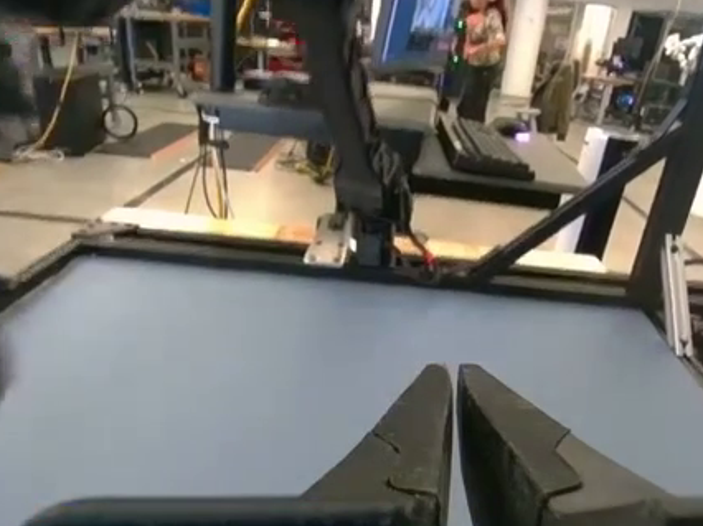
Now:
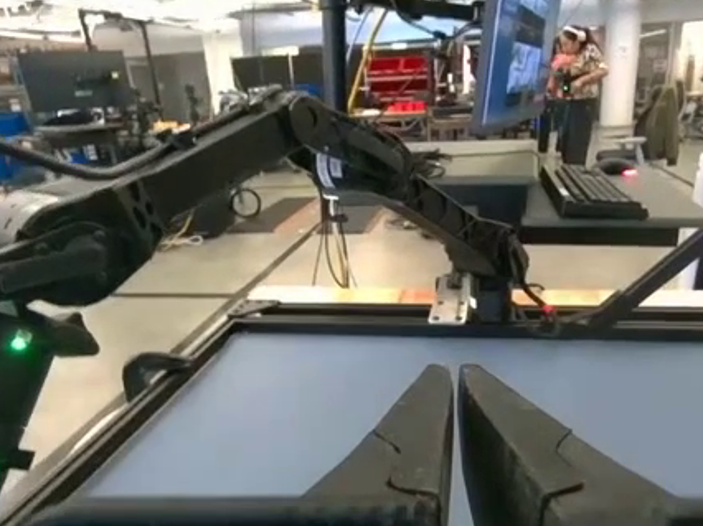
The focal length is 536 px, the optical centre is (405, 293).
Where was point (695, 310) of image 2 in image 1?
[565, 272]
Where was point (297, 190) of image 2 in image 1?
[181, 116]
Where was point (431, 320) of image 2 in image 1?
[307, 260]
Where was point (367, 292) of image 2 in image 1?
[242, 225]
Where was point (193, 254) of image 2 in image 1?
[52, 172]
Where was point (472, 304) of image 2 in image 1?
[352, 246]
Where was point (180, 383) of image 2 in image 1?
[2, 306]
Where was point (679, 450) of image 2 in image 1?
[538, 402]
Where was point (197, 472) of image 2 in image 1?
[9, 408]
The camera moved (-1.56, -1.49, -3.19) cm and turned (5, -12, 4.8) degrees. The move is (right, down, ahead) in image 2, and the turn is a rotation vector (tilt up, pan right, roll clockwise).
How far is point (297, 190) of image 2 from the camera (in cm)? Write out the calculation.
In image 1: (181, 116)
Lens distortion: small
With the camera's turn undone = (181, 116) rotated by (-5, 12, -4.8) degrees = (297, 189)
Shift in y = 189 - 190 = -1 px, too small to triangulate
Estimated depth ≈ 527.4 cm
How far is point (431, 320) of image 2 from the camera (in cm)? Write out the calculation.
In image 1: (307, 260)
Lens distortion: small
With the camera's turn undone = (307, 260) rotated by (-5, 12, -4.8) degrees = (420, 311)
Shift in x = 420 - 431 = -11 px
Pixels from centre = 420 - 405 = 15 px
Depth = (focal length × move right - pixels from centre × move ahead) / shift = (536 × (-1.56) - 15 × (-3.19)) / (-11) = (-836.16 - (-47.85)) / (-11) = -788.31 / (-11) = 71.7 cm
